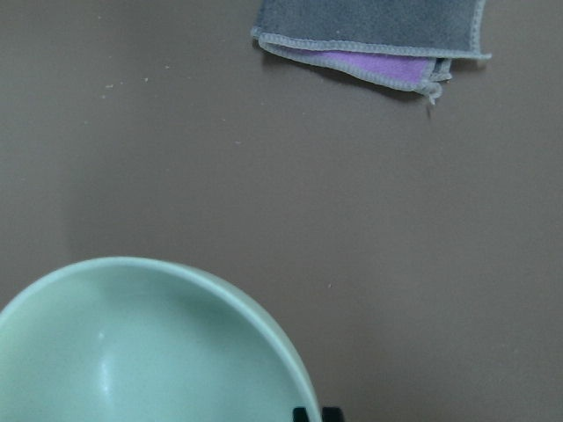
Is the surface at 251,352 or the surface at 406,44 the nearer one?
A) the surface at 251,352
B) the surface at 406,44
A
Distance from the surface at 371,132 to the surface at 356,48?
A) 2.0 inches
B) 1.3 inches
A
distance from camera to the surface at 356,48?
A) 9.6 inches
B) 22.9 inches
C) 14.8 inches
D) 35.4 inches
A
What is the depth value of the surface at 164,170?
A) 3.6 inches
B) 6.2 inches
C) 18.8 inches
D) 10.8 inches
D
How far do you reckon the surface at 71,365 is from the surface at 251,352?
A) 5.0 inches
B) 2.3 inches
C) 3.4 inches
C
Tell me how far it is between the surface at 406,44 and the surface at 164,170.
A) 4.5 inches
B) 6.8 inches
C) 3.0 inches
B
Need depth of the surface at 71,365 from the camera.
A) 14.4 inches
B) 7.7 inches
B
